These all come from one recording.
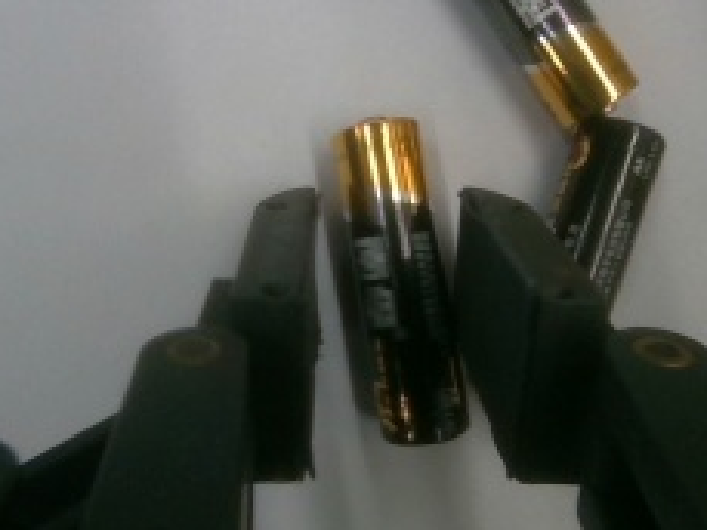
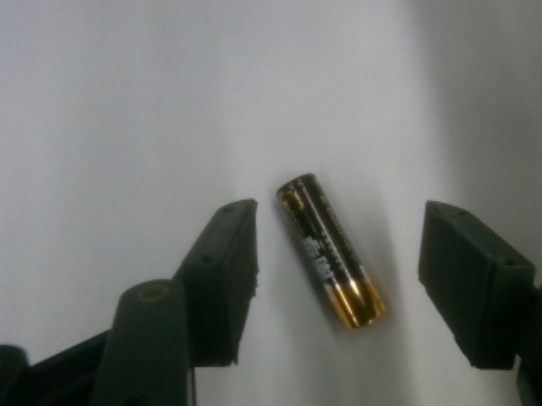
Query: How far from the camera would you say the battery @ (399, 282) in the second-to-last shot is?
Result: 96 millimetres
